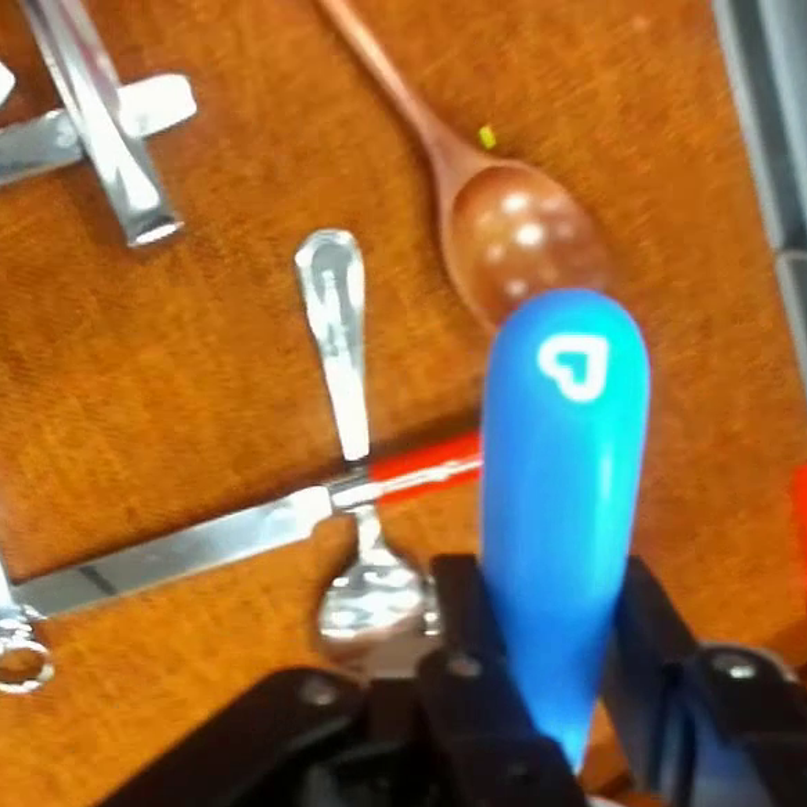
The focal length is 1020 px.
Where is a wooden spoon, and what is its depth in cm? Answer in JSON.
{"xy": [525, 247], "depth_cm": 30.4}
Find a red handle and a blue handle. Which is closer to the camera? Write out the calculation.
Red handle: pixel (439, 465), depth ≈ 32.5 cm
Blue handle: pixel (568, 371), depth ≈ 13.8 cm
Compare the depths: 13.8 < 32.5
Answer: blue handle
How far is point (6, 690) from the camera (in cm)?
31.7
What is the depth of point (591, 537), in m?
0.145
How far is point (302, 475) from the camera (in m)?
0.320
